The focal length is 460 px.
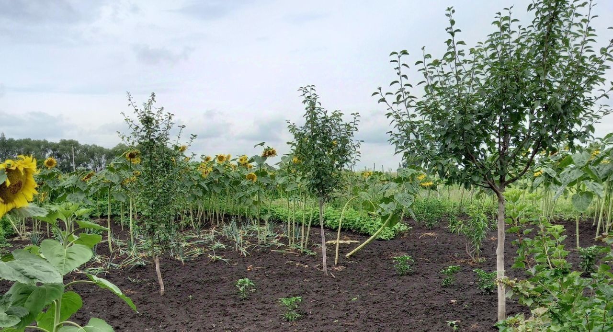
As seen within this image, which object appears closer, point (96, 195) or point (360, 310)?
point (360, 310)

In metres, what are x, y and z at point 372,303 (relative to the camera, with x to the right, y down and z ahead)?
(0.67, 1.40, 4.62)

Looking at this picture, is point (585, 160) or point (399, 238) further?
point (399, 238)

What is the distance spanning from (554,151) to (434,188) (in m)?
4.15

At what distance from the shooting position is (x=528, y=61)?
363 cm

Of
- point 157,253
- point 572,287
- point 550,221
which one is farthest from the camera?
point 550,221

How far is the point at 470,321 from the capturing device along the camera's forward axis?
13.2ft

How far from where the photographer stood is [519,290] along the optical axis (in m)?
3.12

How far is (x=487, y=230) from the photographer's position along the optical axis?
7.07 meters

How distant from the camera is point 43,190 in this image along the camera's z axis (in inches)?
324

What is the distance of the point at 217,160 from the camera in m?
7.54

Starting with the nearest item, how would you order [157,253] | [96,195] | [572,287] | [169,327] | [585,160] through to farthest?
[585,160], [572,287], [169,327], [157,253], [96,195]

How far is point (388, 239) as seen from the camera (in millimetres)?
7480

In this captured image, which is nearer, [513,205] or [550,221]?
[513,205]

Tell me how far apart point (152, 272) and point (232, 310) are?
167 centimetres

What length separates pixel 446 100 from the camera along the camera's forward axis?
3584 mm

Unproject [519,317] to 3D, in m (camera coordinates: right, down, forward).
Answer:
(1.38, 0.98, 2.95)

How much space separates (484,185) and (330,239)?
3.83 meters

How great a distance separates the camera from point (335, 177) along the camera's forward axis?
5.50 meters

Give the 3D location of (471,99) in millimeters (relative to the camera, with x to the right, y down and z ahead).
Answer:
(1259, -510, 3486)

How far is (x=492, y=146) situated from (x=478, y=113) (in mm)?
395

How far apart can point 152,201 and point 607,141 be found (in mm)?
3964

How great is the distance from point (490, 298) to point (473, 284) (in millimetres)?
477
